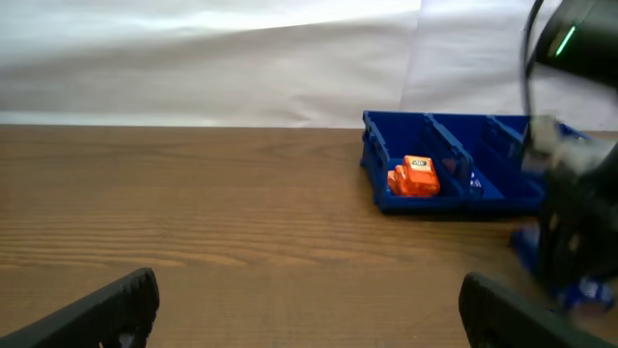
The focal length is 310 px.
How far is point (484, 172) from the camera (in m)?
0.48
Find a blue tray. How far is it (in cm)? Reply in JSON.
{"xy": [481, 148], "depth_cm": 49.2}
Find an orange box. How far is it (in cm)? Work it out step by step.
Location: (421, 177)
Edges: (406, 177), (435, 173)
Size in the image = √((435 − 406)² + (177 − 173)²) = 29 px
True size ≈ 3.7 cm
Distance from the camera = focal length × true size ÷ size in the image = 310 × 3.7 ÷ 29 = 39.6 cm
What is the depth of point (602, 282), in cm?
24.5
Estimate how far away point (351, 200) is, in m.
0.42
